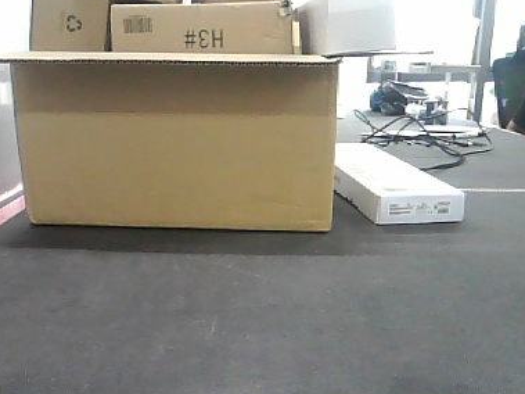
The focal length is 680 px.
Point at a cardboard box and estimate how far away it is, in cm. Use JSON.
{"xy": [137, 139], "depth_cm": 94.5}
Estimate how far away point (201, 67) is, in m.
0.90
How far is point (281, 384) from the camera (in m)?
0.54
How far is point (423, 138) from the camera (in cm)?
201.7
